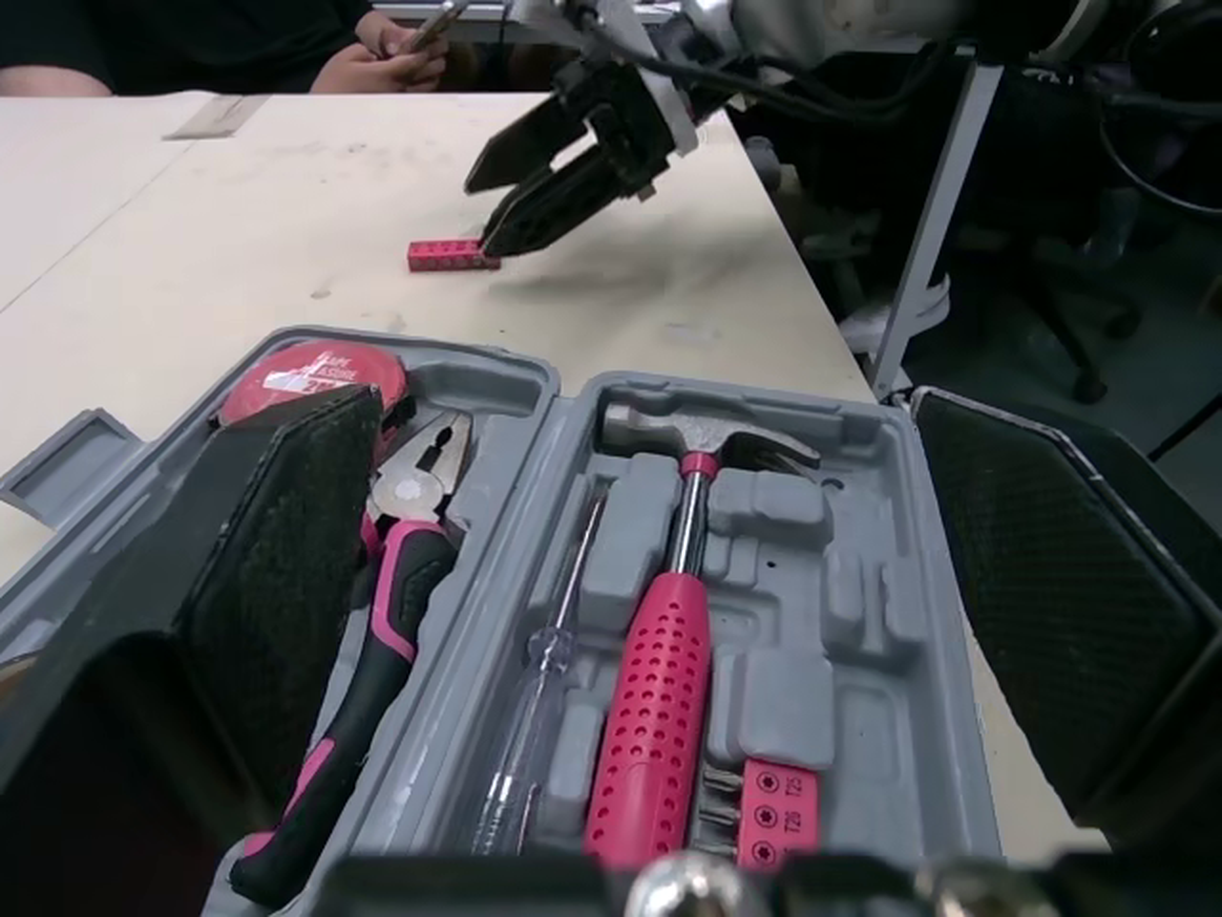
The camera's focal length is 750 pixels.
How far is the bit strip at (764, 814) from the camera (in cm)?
15.8
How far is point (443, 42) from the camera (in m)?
0.777
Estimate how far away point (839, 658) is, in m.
0.195
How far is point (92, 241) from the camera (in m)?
0.423
